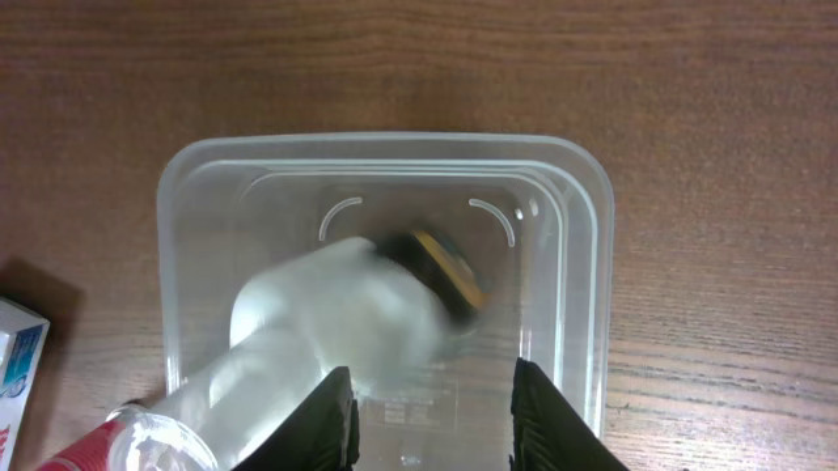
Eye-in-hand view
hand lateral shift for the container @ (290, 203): Left 7 centimeters.
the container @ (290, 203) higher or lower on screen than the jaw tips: Higher.
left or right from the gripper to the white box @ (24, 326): Left.
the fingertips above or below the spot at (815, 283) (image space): Below.
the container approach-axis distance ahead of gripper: 14 centimeters.
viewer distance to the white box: 24 centimeters.
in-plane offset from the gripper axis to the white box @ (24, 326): Left 22 centimeters and down 8 centimeters.
